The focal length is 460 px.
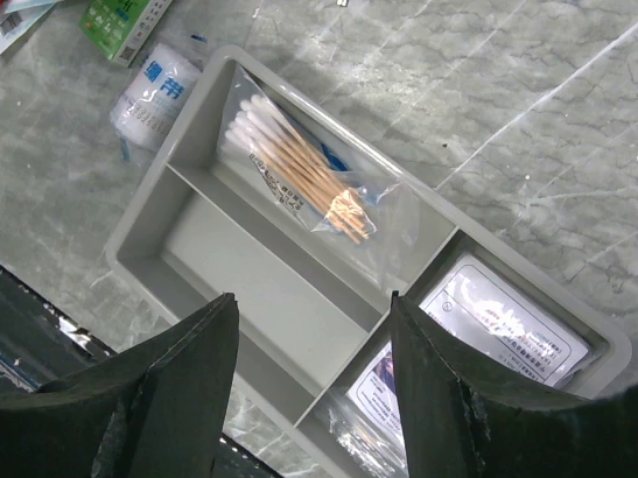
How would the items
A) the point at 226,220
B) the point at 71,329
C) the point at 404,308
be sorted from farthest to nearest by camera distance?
1. the point at 71,329
2. the point at 226,220
3. the point at 404,308

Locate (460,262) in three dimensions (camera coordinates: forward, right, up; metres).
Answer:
(0.216, 0.067, -0.011)

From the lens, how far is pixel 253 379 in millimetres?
249

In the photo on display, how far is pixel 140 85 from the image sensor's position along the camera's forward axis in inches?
9.97

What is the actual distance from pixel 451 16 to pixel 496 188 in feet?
0.288

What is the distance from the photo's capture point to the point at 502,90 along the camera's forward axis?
221mm

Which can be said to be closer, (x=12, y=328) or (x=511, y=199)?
(x=511, y=199)

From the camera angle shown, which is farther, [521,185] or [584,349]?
[521,185]

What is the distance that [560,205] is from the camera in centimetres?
21.6

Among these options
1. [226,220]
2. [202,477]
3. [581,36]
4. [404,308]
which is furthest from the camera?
[226,220]

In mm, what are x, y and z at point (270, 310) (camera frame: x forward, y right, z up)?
(272, -29, -43)

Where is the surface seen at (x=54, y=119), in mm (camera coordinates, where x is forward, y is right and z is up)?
(318, -182, 82)

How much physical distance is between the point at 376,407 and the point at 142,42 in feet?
0.828

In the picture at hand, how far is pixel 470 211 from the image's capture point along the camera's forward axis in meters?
0.230

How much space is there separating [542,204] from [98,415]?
0.699ft

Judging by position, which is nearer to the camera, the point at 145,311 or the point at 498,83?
the point at 498,83

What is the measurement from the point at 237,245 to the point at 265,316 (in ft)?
0.150

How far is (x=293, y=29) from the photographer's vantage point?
255 mm

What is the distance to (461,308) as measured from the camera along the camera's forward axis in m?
0.210

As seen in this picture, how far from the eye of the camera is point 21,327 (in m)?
0.344

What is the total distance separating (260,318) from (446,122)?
15.2 centimetres

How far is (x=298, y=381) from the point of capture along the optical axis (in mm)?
269

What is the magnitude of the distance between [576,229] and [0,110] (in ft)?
1.256
